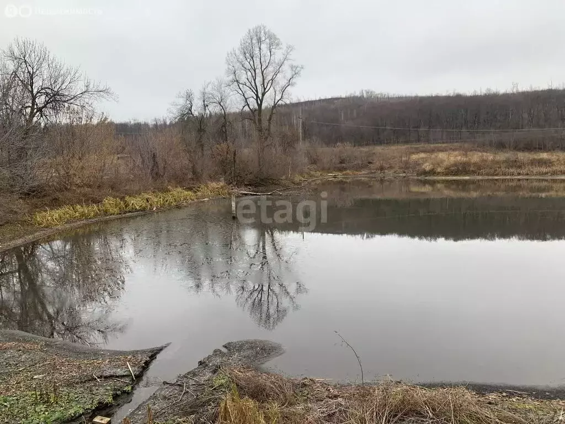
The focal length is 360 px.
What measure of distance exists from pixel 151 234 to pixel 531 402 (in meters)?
12.5

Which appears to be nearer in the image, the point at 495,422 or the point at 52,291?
the point at 495,422

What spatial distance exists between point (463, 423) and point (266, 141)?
3061 centimetres

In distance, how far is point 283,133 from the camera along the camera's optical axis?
126 feet

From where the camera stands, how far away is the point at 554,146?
53.8m

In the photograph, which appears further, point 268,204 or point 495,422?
point 268,204

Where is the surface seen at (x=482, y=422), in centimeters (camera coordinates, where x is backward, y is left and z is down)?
(-318, -175, 184)

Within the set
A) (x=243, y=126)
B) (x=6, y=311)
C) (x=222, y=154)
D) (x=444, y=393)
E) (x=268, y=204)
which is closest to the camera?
(x=444, y=393)

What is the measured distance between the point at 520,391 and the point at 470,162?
153 ft

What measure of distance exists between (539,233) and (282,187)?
2016cm

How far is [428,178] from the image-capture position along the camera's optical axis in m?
44.1

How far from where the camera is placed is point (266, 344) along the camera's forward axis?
18.7ft

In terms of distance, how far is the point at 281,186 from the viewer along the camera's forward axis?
31.4 m

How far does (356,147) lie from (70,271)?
59396 mm

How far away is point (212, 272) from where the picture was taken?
9281 millimetres

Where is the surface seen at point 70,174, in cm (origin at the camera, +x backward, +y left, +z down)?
(-1714, 997, -178)

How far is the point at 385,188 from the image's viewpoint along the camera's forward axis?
3297cm

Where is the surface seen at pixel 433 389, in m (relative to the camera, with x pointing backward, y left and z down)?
(-4.21, -1.75, 2.05)

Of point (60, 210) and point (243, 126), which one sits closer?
point (60, 210)

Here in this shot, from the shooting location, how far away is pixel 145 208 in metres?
19.3

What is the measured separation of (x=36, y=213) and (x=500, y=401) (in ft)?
53.3

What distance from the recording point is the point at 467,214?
59.4 feet

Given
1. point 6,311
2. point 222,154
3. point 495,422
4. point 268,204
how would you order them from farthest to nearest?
point 222,154, point 268,204, point 6,311, point 495,422
